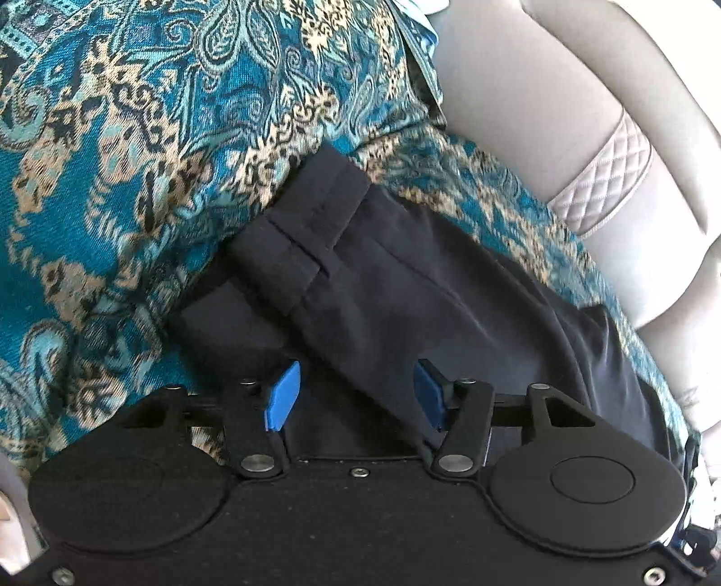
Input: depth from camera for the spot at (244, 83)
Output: 6.1 inches
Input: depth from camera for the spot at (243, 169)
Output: 7.3 inches
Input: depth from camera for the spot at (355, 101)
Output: 10.2 inches
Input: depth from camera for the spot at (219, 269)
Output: 6.3 inches
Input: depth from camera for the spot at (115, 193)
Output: 4.4 inches
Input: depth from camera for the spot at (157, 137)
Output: 4.9 inches
